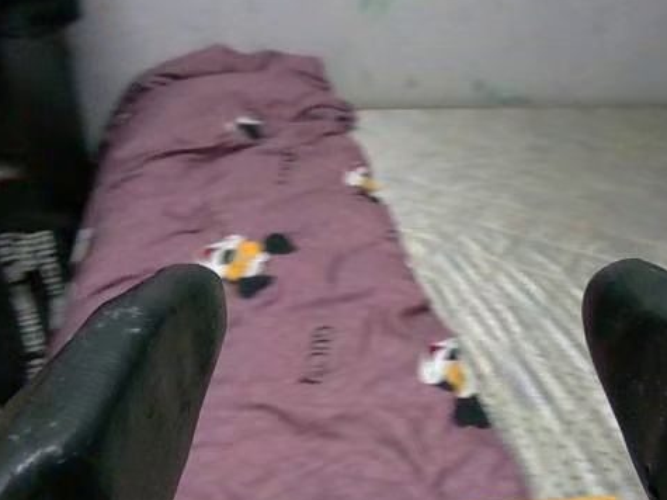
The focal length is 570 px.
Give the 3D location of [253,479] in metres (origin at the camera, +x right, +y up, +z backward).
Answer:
(-0.068, -0.197, -0.489)

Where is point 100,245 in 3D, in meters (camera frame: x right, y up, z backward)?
(-0.333, 0.006, -0.837)

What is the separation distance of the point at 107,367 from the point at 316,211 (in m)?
0.835

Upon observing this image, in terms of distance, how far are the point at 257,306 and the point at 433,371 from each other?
233 millimetres

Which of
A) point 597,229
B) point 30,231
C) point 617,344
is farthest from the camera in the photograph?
point 30,231

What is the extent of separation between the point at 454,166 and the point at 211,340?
3.532ft

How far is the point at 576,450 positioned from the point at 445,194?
563 millimetres

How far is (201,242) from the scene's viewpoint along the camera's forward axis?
2.701 ft

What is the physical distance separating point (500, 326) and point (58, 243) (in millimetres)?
801

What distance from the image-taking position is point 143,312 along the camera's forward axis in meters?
0.078

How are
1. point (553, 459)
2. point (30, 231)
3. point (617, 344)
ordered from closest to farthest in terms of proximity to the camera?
point (617, 344) < point (553, 459) < point (30, 231)

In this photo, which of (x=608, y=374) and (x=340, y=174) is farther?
(x=340, y=174)

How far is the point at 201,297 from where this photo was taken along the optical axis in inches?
3.67

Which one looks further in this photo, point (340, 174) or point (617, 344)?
point (340, 174)

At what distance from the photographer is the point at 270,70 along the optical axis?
1268mm

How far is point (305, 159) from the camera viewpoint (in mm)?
1052

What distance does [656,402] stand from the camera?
0.075 metres

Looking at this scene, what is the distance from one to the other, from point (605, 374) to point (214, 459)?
1.545 ft

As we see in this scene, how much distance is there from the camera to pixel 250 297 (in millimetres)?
725

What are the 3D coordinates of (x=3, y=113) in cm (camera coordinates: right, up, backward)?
(-53.9, 22.4, -97.1)

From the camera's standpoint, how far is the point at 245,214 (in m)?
0.888

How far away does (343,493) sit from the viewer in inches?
18.66

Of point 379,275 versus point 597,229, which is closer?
point 379,275
